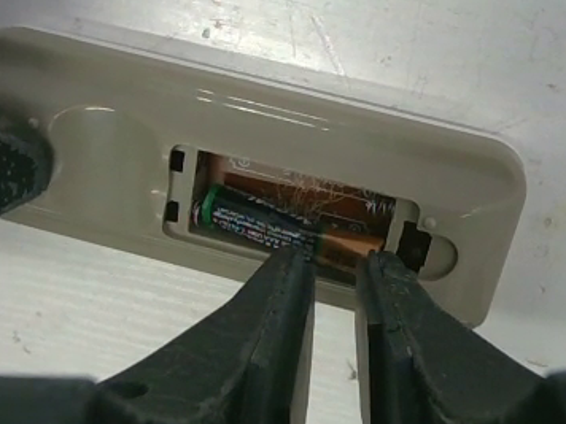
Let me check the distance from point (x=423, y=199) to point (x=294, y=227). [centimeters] 3.0 centimeters
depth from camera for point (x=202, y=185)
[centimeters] 16.1 centimeters
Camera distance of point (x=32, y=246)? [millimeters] 202 millimeters
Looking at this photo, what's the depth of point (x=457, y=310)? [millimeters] 157 millimeters
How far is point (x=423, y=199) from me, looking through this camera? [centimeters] 14.7 centimeters
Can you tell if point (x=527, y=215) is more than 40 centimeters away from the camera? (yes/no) No
